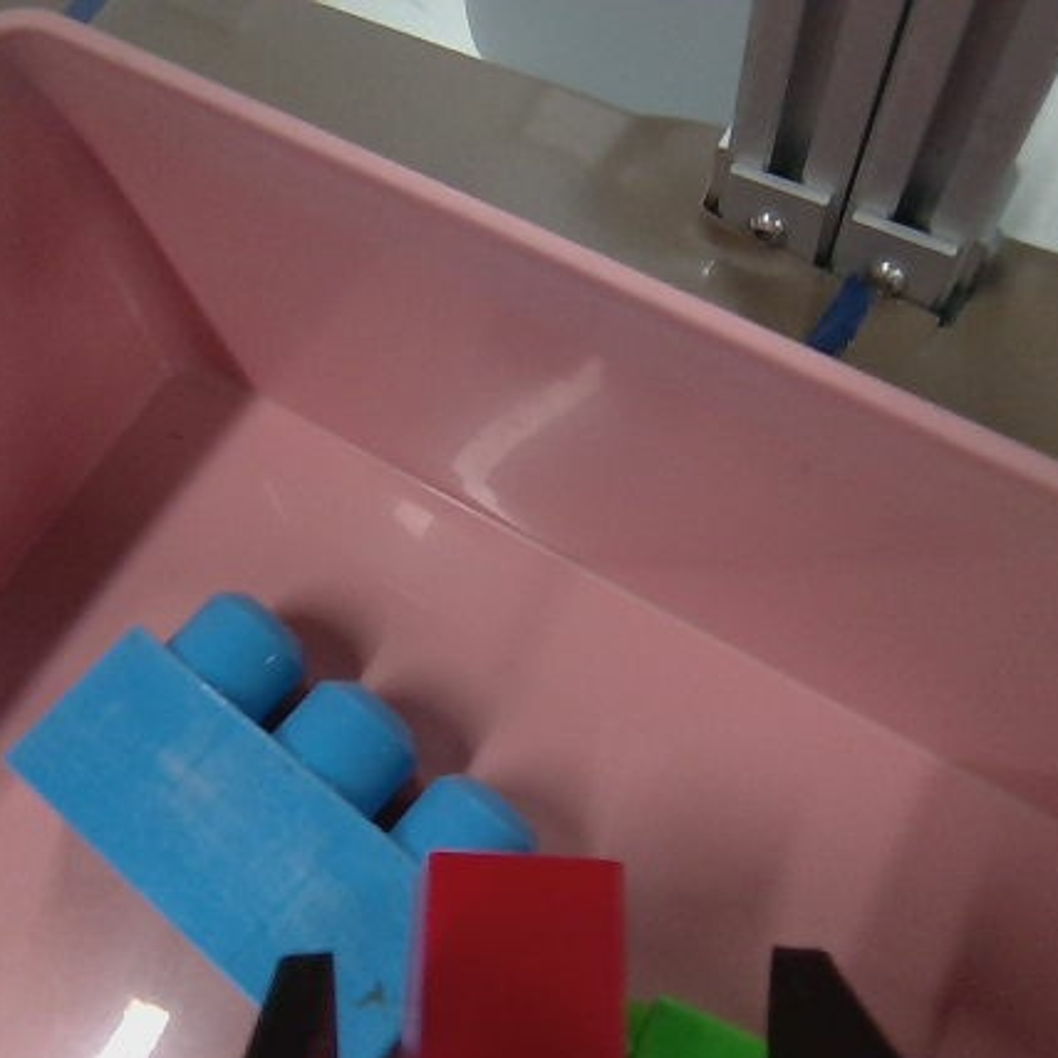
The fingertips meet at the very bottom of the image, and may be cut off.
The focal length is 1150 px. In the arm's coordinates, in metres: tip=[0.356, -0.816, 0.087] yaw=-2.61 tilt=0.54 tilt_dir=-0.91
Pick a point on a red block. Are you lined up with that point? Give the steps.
Red block: at (524, 989)
Going straight down, the gripper lands at: (550, 1009)
Offset right in the picture ≈ -0.003 m
Offset up in the picture ≈ 0.002 m
Picture right, in the arm's axes = (cos(yaw), sin(yaw)) = (cos(-2.61), sin(-2.61)) = (-0.862, -0.507)
Picture up, in the arm's axes = (-sin(yaw), cos(yaw)) = (0.507, -0.862)
Move = offset right · picture right + offset up · picture up = -0.003 · (-0.862, -0.507) + 0.002 · (0.507, -0.862) = (0.004, 0.000) m
Goal = tip + move = (0.356, -0.816) + (0.004, 0.000) = (0.360, -0.816) m
Distance to move = √(0.004² + 0.000²) = 0.004 m
Lined up (within 0.02 m)? 0.004 < 0.02, so yes
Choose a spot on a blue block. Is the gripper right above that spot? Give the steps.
Blue block: at (226, 769)
Going straight down, the gripper lands at: (550, 1009)
Offset right in the picture ≈ -0.063 m
Offset up in the picture ≈ 0.050 m
Picture right, in the arm's axes = (cos(yaw), sin(yaw)) = (cos(-2.61), sin(-2.61)) = (-0.862, -0.507)
Picture up, in the arm's axes = (-sin(yaw), cos(yaw)) = (0.507, -0.862)
Move = offset right · picture right + offset up · picture up = -0.063 · (-0.862, -0.507) + 0.050 · (0.507, -0.862) = (0.080, -0.011) m
Goal = tip + move = (0.356, -0.816) + (0.080, -0.011) = (0.436, -0.827) m
Distance to move = √(0.080² + (-0.011)²) = 0.081 m
Lined up (within 0.02 m)? 0.081 ≥ 0.02, so no
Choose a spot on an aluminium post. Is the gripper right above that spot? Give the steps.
Aluminium post: at (870, 122)
Going straight down, the gripper lands at: (550, 1009)
Offset right in the picture ≈ 0.076 m
Offset up in the picture ≈ 0.179 m
Picture right, in the arm's axes = (cos(yaw), sin(yaw)) = (cos(-2.61), sin(-2.61)) = (-0.862, -0.507)
Picture up, in the arm's axes = (-sin(yaw), cos(yaw)) = (0.507, -0.862)
Move = offset right · picture right + offset up · picture up = 0.076 · (-0.862, -0.507) + 0.179 · (0.507, -0.862) = (0.025, -0.193) m
Goal = tip + move = (0.356, -0.816) + (0.025, -0.193) = (0.381, -1.009) m
Distance to move = √(0.025² + (-0.193)²) = 0.195 m
Lined up (within 0.02 m)? 0.195 ≥ 0.02, so no
